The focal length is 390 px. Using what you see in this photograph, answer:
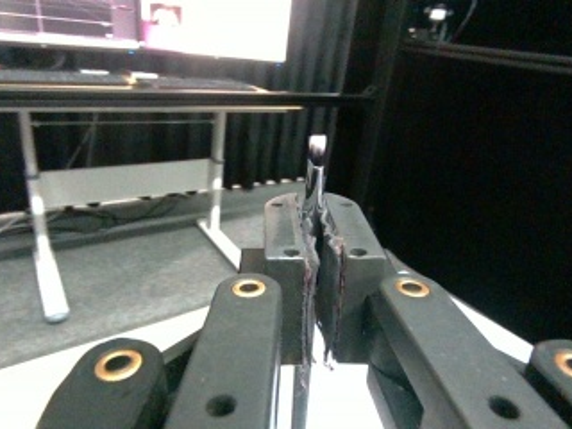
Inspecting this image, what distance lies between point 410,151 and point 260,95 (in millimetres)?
578

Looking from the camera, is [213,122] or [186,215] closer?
[213,122]

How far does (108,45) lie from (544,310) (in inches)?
63.68

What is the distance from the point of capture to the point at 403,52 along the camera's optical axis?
52.28 inches

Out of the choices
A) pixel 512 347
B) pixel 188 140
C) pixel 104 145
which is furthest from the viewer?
pixel 188 140

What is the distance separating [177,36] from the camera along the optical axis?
55.41 inches

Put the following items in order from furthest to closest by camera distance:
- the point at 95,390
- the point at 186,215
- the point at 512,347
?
the point at 186,215, the point at 512,347, the point at 95,390

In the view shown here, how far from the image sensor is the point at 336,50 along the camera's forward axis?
233.4 centimetres

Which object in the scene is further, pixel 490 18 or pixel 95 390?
pixel 490 18

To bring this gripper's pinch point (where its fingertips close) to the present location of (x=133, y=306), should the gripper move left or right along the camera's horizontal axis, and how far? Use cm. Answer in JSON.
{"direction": "left", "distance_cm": 55.3}

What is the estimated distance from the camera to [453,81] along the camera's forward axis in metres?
1.220

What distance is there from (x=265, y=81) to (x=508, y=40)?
130.9 centimetres

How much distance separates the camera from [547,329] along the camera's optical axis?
1.102m

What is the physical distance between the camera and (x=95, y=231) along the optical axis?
177.6 centimetres

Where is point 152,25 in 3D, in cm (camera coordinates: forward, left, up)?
(135.1, 47.2, 66.8)

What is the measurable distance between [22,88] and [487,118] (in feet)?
3.937

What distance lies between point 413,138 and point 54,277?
136.7 cm

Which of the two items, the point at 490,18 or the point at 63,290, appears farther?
the point at 63,290

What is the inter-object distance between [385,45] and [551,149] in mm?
611

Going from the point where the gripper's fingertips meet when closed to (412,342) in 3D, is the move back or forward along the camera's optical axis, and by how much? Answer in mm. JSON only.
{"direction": "back", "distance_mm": 54}

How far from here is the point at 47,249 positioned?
143.6cm

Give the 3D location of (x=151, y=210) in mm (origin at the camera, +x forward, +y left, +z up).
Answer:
(2043, 721, 24)

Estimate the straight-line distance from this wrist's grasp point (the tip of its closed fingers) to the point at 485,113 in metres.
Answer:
1.235

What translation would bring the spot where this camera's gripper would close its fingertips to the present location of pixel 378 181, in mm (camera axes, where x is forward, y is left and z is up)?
(1383, -344, 134)

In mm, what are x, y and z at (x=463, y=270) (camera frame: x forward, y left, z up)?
(1287, -581, -184)

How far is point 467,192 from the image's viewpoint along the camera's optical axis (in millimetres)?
1239

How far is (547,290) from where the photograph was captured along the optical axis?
1094mm
